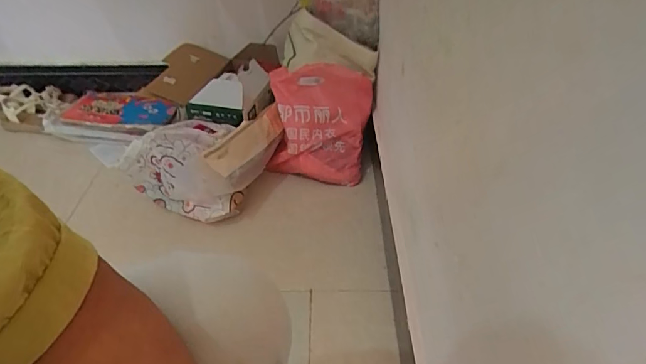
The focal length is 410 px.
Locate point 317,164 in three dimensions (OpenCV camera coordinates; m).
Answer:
(-0.015, -0.044, 1.028)

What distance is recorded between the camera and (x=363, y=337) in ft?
2.433

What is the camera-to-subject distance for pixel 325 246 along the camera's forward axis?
92.9 cm

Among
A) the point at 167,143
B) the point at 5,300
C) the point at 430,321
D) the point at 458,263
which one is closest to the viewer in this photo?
the point at 5,300

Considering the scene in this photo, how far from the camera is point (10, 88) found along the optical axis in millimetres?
1165

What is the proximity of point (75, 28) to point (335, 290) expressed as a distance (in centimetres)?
99.0

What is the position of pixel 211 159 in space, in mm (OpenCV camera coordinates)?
(-239, -49, 885)

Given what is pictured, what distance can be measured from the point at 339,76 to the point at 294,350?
24.37 inches

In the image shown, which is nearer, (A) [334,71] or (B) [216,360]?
(B) [216,360]

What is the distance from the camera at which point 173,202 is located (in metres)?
0.943

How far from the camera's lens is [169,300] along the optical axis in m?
0.257

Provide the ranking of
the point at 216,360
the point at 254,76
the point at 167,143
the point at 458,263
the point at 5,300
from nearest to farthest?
the point at 5,300, the point at 216,360, the point at 458,263, the point at 167,143, the point at 254,76

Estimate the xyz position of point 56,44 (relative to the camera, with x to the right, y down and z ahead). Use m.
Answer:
(-0.735, -0.380, 1.146)

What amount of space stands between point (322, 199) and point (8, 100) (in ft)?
3.038

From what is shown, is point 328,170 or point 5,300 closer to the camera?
point 5,300

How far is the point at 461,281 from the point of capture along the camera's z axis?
42.2 cm

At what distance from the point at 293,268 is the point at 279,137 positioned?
0.322 meters

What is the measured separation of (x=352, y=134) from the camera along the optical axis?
1.047 m

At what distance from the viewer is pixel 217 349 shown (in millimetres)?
252

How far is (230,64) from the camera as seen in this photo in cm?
113.4

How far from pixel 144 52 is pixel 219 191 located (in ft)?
1.822

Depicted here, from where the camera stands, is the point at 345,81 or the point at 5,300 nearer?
the point at 5,300

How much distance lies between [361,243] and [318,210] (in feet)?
0.444
